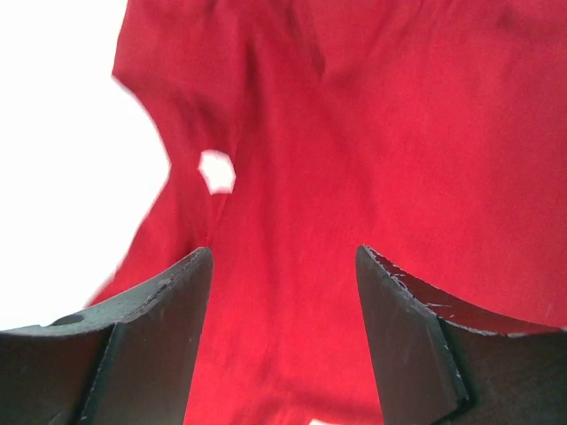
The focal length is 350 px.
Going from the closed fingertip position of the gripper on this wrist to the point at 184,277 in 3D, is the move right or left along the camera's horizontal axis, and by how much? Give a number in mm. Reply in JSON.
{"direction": "left", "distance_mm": 31}

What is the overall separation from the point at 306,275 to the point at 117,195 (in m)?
0.16

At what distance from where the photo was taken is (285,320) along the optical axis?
0.28 metres

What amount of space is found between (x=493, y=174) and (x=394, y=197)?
0.08m

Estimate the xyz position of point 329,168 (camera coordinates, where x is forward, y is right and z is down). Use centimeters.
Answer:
(26.2, 3.2, -3.5)

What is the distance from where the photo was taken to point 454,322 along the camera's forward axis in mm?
72

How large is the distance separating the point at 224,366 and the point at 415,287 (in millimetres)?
221

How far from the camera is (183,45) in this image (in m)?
0.25

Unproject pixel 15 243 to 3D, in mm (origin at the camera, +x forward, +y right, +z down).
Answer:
(277, -219, 22)

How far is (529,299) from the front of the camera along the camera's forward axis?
27.6 centimetres

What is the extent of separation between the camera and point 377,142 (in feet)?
0.85

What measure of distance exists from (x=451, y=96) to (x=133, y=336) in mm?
266

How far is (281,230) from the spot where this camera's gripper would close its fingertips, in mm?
117

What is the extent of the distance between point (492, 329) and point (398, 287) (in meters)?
0.04

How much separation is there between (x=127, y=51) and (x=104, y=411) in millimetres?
253

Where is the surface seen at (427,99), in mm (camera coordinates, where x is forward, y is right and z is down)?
(257, 105, -86)

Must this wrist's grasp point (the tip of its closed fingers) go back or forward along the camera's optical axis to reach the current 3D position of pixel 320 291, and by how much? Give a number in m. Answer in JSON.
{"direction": "forward", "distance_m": 0.128}

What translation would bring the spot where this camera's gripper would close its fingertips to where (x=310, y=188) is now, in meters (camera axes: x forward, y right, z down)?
(0.114, 0.020, -0.038)

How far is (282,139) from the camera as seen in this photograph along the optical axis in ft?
0.84

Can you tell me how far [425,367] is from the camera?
0.08 m

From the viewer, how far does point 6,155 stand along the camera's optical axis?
266mm

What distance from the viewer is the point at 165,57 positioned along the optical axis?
0.813 feet
